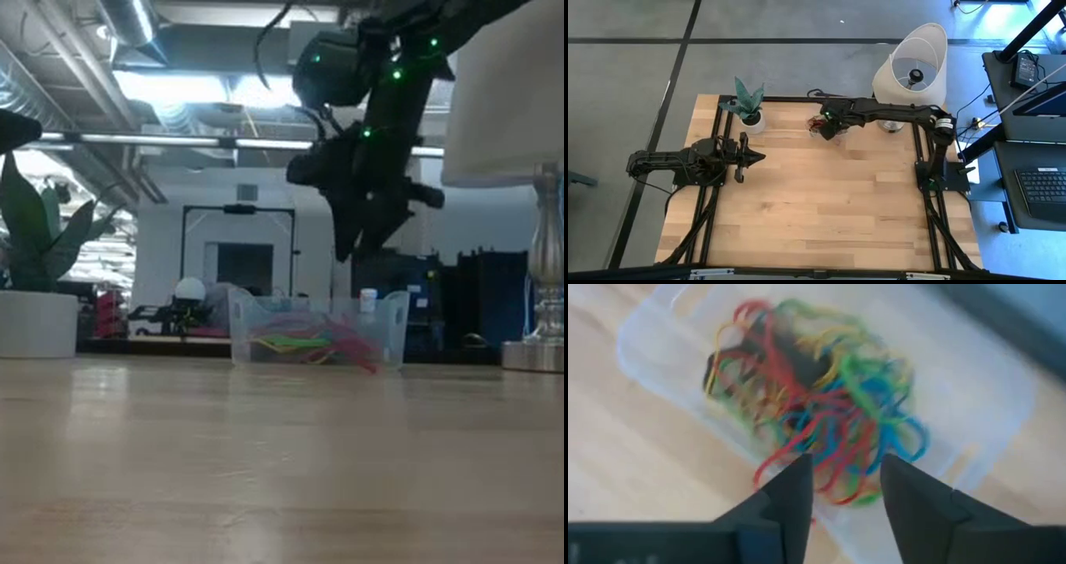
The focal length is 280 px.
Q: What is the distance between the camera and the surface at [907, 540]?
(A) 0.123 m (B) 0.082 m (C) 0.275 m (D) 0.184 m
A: (B)
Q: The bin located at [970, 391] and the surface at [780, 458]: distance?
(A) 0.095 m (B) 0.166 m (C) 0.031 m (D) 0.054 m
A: (B)
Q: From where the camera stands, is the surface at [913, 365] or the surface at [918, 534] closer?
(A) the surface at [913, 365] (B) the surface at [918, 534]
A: (B)
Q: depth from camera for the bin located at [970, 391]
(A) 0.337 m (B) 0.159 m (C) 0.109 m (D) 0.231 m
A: (D)
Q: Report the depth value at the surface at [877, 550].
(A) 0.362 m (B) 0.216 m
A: (B)
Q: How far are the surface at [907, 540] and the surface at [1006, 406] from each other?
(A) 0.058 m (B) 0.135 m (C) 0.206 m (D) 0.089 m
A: (C)
